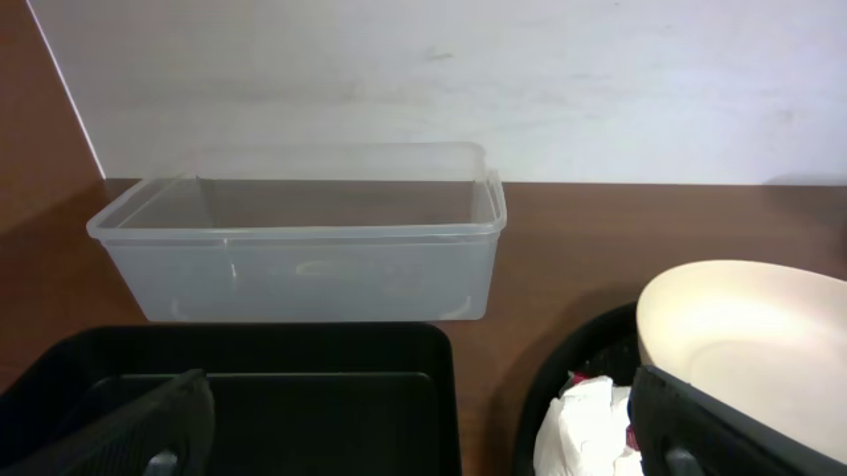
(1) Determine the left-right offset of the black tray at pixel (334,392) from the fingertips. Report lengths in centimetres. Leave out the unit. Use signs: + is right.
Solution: -6.2
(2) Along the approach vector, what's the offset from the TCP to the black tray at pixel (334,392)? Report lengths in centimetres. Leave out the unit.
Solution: 14.9
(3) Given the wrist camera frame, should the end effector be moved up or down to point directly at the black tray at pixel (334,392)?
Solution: down
